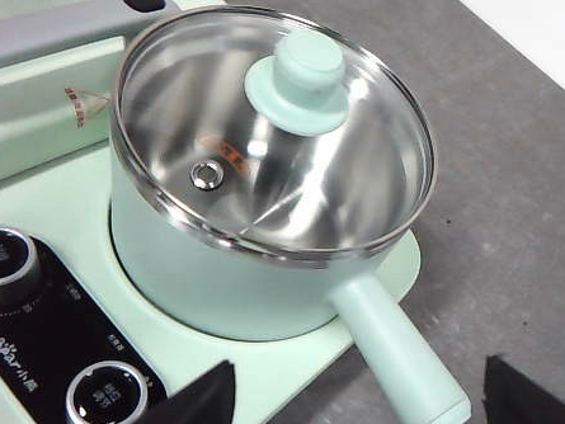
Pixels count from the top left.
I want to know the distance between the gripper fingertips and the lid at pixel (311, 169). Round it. 21 cm.
